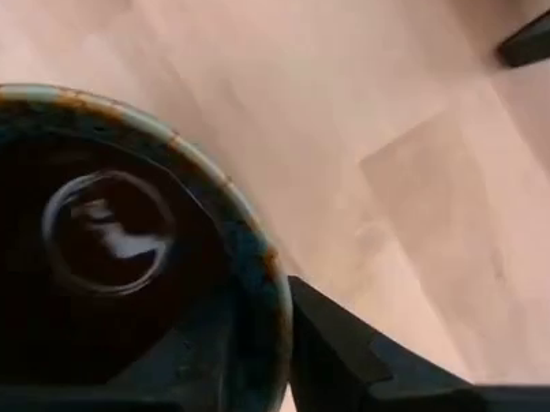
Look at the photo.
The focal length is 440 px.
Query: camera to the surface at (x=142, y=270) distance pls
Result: Around 16.1 centimetres.
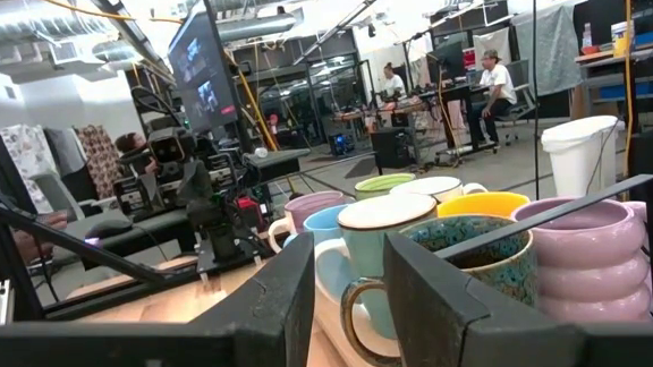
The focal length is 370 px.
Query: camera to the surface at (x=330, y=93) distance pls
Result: Around 526.3 centimetres.
